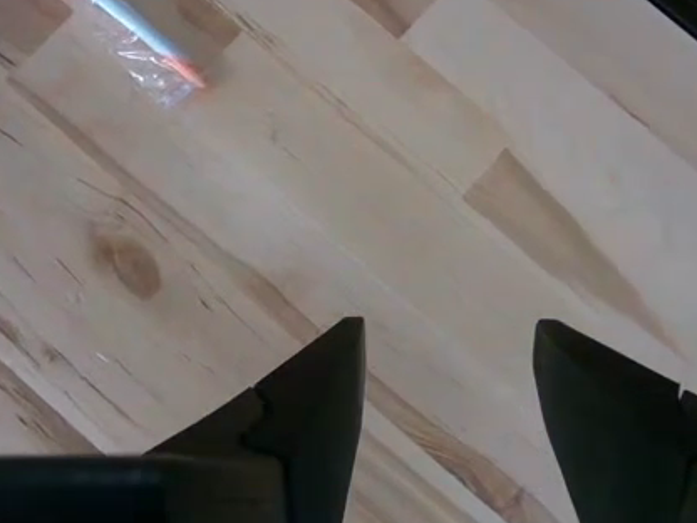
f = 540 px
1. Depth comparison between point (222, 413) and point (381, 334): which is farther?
Point (381, 334)
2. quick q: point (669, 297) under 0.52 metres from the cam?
Yep
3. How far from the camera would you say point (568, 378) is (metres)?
0.085 metres
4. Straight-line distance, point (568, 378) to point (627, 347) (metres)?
0.166 metres
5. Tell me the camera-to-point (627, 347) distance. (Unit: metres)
0.225 metres
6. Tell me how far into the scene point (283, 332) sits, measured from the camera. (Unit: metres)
0.238 metres
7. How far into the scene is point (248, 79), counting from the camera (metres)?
0.251 metres
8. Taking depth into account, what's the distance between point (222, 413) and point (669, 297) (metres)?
0.222 metres
